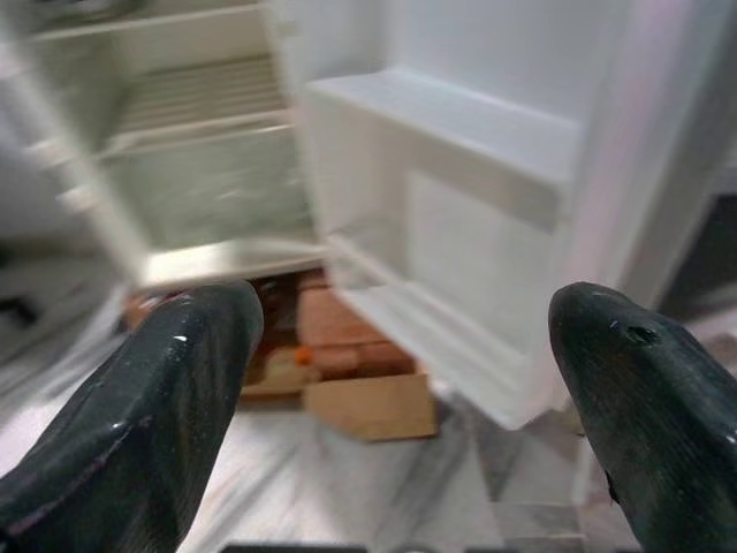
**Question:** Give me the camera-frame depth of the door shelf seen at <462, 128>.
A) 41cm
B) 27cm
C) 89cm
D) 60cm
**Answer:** A

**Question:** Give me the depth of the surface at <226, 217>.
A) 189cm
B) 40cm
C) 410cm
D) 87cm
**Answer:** D

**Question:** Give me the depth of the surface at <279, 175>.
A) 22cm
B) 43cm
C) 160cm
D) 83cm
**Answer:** D

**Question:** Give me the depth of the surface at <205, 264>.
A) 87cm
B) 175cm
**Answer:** A

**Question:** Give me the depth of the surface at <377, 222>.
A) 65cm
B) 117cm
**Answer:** A

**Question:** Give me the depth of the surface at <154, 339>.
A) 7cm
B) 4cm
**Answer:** A

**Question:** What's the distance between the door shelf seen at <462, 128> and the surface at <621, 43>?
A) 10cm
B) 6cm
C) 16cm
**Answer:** C

